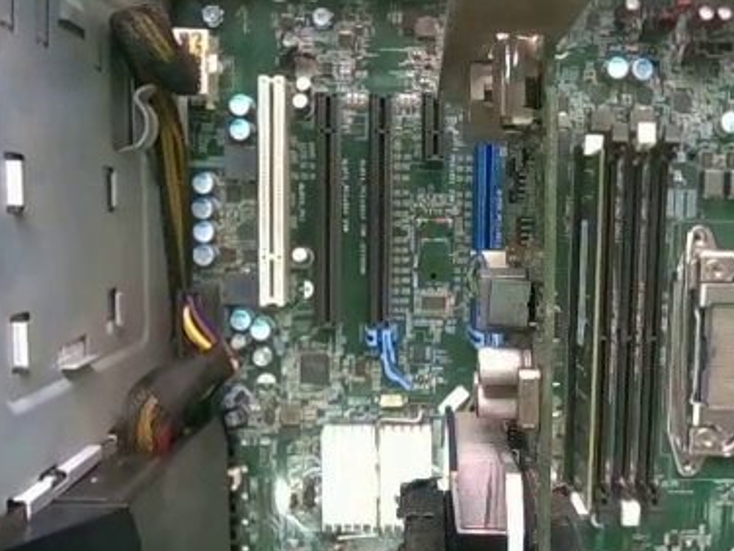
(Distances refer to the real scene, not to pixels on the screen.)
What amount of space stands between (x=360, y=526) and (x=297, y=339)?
79mm

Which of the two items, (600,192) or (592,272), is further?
(592,272)

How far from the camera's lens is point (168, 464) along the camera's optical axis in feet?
0.767

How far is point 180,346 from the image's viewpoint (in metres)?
0.291

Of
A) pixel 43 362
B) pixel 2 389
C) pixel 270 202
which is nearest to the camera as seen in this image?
pixel 2 389

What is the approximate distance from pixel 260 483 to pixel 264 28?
17.9 cm

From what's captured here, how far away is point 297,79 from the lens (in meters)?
0.293

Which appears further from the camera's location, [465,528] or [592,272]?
[592,272]

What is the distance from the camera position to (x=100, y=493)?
20.6 cm

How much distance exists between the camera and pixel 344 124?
0.301 metres

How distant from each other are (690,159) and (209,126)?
0.619 ft

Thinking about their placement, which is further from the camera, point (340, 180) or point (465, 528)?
point (340, 180)

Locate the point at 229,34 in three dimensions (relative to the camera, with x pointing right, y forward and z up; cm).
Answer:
(-5.2, 30.1, 9.2)

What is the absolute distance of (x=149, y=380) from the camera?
0.247m

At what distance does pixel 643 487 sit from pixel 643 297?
7.7 cm

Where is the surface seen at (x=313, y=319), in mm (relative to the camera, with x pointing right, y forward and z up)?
(-21, 307, -17)

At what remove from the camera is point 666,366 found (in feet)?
0.991

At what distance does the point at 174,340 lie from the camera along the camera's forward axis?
305 mm

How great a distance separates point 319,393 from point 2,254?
0.150m

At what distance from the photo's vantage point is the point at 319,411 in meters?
0.311

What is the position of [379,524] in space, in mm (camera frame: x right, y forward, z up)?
(5, 310, -101)

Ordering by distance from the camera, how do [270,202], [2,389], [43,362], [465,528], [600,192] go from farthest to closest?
[270,202] > [600,192] > [43,362] > [2,389] > [465,528]

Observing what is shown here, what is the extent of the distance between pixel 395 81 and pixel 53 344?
159 mm
